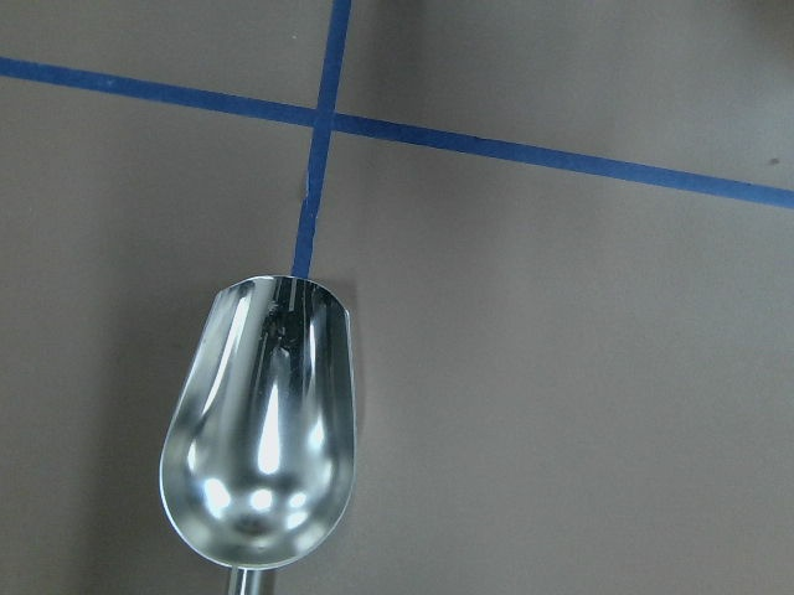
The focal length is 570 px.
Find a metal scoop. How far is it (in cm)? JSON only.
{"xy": [261, 446], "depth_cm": 29.7}
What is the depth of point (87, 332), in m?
0.321
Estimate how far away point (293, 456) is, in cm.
29.9
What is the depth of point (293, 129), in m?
0.319
